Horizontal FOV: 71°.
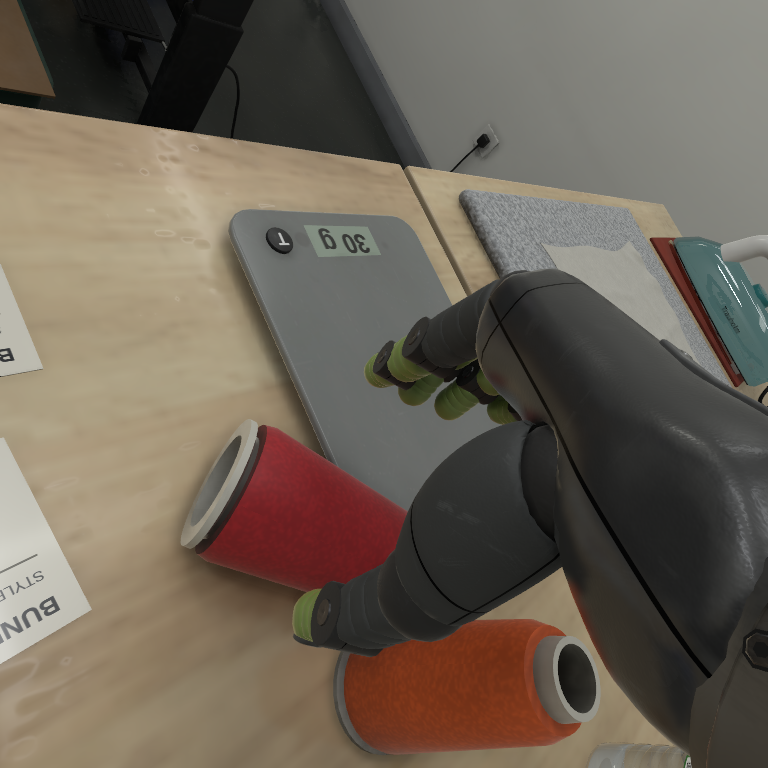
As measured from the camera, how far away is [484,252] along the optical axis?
0.526 metres

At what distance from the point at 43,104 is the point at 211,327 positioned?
139.8 cm

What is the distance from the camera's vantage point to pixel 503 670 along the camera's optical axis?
0.636ft

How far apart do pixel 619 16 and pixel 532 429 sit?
2.015 meters

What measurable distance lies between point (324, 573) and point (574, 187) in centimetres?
188.5

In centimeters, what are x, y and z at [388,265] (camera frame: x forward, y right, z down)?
(38.9, 0.3, -8.5)

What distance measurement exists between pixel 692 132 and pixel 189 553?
1838 mm

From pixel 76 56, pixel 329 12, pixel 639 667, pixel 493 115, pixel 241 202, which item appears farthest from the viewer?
pixel 329 12

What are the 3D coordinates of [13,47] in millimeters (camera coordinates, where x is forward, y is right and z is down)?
(790, -543, -493)

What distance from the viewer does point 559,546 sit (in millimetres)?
89

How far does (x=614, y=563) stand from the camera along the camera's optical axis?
0.244 feet

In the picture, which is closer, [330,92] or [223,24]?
[223,24]

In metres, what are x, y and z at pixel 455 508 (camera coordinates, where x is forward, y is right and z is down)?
(0.102, 0.014, 0.024)

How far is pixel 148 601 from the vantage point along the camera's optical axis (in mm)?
222

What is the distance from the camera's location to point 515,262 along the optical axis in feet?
1.714

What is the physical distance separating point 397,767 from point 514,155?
2.015m

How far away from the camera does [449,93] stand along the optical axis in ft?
6.780

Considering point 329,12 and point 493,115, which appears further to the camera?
point 329,12

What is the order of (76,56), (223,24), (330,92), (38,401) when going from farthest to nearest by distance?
1. (330,92)
2. (76,56)
3. (223,24)
4. (38,401)

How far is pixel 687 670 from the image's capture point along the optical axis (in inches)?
2.57

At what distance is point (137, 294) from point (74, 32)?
1642 millimetres

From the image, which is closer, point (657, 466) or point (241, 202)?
point (657, 466)

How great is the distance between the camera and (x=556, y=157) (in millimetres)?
1842
